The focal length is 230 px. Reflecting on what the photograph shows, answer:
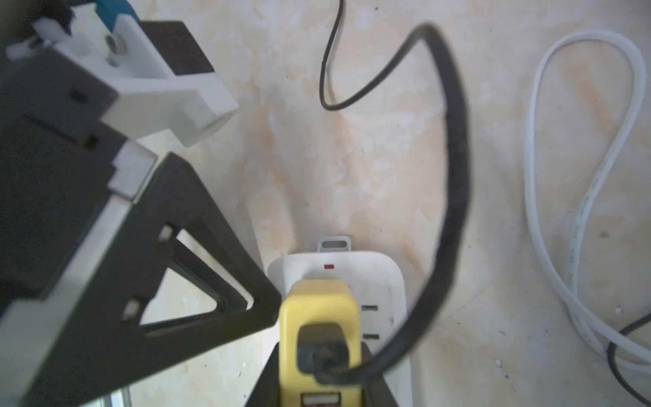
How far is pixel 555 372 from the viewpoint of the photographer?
118 millimetres

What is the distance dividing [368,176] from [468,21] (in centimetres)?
11.2

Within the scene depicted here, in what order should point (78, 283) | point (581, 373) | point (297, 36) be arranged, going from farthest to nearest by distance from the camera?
point (297, 36), point (581, 373), point (78, 283)

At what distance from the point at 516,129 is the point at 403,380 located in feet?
0.475

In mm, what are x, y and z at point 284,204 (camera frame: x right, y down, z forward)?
(-25, -5, 155)

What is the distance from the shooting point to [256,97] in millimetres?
168

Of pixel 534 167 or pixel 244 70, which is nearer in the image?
pixel 534 167

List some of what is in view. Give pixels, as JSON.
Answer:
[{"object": "thick black cord", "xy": [454, 183]}]

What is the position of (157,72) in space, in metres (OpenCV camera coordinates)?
(-0.064, -0.050, 0.088)

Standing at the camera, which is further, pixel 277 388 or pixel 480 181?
pixel 480 181

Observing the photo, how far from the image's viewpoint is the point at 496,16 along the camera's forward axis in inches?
5.62

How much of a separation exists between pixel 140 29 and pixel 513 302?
0.209 m

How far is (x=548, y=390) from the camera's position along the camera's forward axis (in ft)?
0.386

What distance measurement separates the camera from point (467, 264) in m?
0.131

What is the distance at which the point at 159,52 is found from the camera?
0.089 m

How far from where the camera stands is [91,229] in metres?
0.061

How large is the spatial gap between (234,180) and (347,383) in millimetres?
139

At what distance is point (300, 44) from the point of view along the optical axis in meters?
0.166
